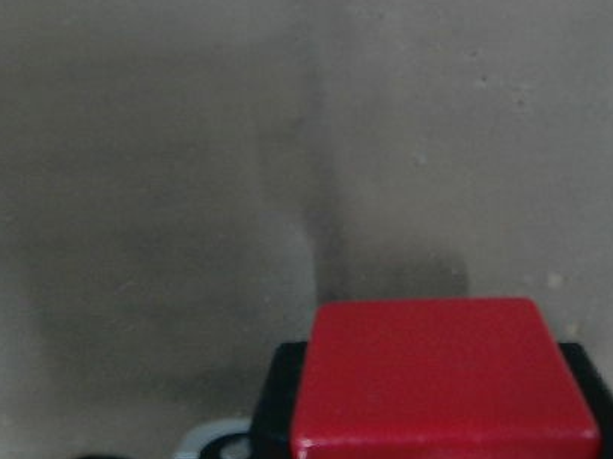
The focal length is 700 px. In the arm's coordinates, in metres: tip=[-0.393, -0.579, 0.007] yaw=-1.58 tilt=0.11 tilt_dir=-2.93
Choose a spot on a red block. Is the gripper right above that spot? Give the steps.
Red block: at (428, 393)
Going straight down, the gripper lands at: (431, 344)
Offset right in the picture ≈ -0.005 m
Offset up in the picture ≈ 0.020 m, ignoring height (the point only appears below the landing spot because of the viewpoint)
Picture right, in the arm's axes = (cos(yaw), sin(yaw)) = (cos(-1.58), sin(-1.58)) = (-0.009, -1.000)
Picture up, in the arm's axes = (-sin(yaw), cos(yaw)) = (1.000, -0.009)
Move = offset right * picture right + offset up * picture up = -0.005 * (-0.009, -1.000) + 0.020 * (1.000, -0.009) = (0.020, 0.005) m
Goal = tip + move = (-0.393, -0.579) + (0.020, 0.005) = (-0.373, -0.574) m
Length of the move = sqrt(0.020^2 + 0.005^2) = 0.021 m
Lined up (within 0.02 m)? 0.021 >= 0.02, so no
